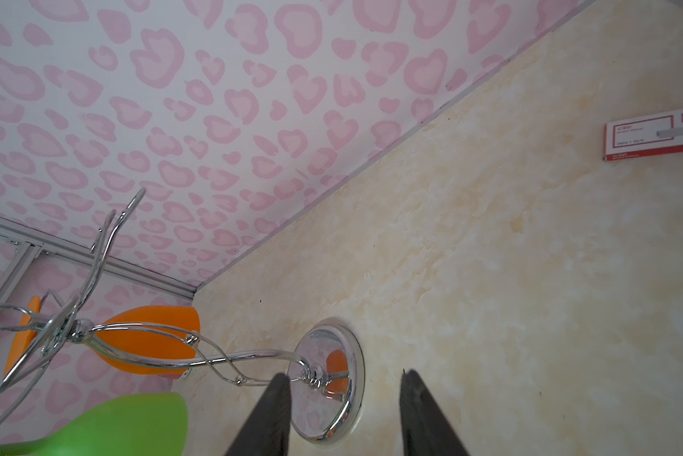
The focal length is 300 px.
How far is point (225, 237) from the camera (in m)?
0.80
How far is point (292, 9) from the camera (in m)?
0.43
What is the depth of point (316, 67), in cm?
49.4
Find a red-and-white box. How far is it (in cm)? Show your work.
Position in the image: (670, 131)
Edges: (652, 114), (657, 154)
Size in the image = √((657 − 652)² + (154 − 114)²) = 40 px
Actual size ≈ 4.1 cm
Depth = focal length × actual size / size in the image = 300 × 4.1 / 40 = 30.8 cm
